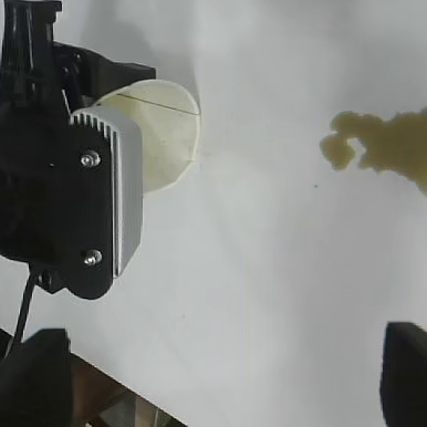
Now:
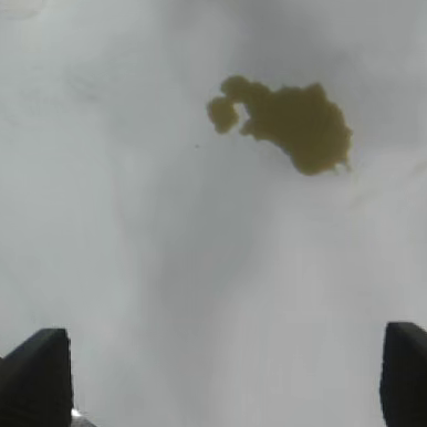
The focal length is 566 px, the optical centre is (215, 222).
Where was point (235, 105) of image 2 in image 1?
[348, 141]
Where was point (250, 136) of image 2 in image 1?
[370, 169]
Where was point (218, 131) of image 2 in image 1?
[335, 168]
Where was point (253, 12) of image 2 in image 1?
[354, 48]
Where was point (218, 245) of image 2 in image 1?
[353, 281]
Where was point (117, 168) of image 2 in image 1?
[243, 219]
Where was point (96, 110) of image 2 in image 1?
[216, 167]
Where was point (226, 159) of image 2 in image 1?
[348, 195]
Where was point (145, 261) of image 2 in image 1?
[282, 305]
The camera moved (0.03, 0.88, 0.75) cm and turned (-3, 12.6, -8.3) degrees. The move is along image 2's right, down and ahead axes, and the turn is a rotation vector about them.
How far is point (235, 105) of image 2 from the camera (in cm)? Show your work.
In image 1: (348, 141)
Lens distortion: small
Corrected for the turn = (348, 141) rotated by (3, -12.6, 8.3) degrees = (234, 124)
Disparity in y = 124 - 105 = 19 px
Pixels from centre = 124 - 222 = -98 px
Depth = (focal length × move down - pixels from centre × move ahead) / disparity = (566 × 0.88 - (-98) × 0.75) / 19 = (498.08 - (-73.5)) / 19 = 571.58 / 19 = 30.1 cm
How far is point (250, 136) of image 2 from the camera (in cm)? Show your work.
In image 1: (370, 169)
Lens distortion: small
Corrected for the turn = (370, 169) rotated by (3, -12.6, 8.3) degrees = (251, 155)
Disparity in y = 155 - 136 = 19 px
Pixels from centre = 155 - 222 = -67 px
Depth = (focal length × move down - pixels from centre × move ahead) / disparity = (566 × 0.88 - (-67) × 0.75) / 19 = (498.08 - (-50.25)) / 19 = 548.33 / 19 = 28.9 cm
